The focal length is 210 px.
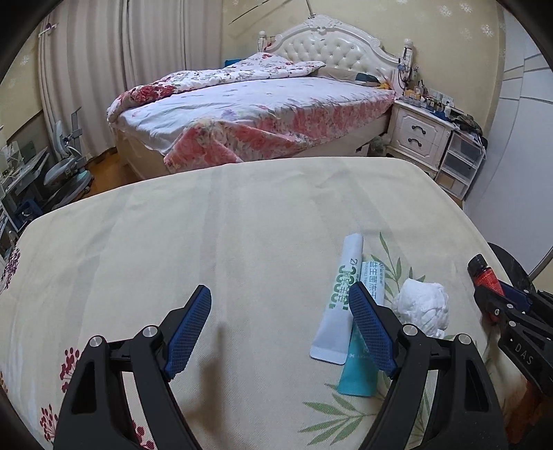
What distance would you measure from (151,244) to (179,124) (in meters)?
0.431

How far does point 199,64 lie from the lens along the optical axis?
6.574 feet

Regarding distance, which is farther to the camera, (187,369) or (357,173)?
(357,173)

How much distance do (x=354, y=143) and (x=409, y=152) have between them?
0.725 metres

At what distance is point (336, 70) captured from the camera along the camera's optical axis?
141.7 centimetres

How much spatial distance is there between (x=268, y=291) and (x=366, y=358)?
79mm

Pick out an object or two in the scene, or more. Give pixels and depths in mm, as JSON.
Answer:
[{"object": "crumpled tissue", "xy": [423, 308], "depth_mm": 93}, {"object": "cloth-covered table", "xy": [173, 242], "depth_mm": 169}, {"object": "white tube", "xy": [340, 298], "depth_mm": 128}, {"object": "teal tube", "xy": [363, 367], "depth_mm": 100}, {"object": "floral bed", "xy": [259, 114], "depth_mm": 512}]

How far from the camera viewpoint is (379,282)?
13.2 centimetres

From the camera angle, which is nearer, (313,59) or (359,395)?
(359,395)

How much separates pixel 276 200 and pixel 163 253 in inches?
4.59

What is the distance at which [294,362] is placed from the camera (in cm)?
10.8

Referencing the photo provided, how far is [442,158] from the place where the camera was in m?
1.260

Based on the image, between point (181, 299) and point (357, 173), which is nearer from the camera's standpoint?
point (181, 299)

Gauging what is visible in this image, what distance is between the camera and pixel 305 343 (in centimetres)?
11.6

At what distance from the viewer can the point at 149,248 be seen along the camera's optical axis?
164 mm

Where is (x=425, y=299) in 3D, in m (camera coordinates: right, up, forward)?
(0.084, -0.038, 0.097)

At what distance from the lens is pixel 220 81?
0.997m

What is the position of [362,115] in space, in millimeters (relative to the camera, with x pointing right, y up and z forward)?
(461, 648, 984)
